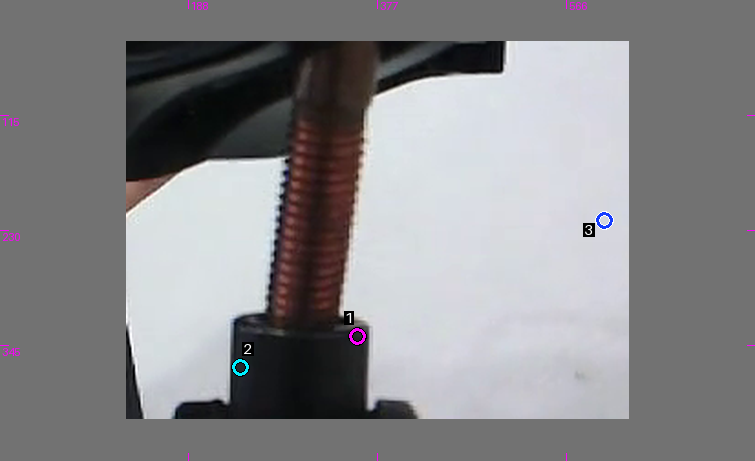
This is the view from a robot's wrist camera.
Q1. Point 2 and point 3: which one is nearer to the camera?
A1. point 2

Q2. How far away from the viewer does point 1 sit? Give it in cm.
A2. 10.9

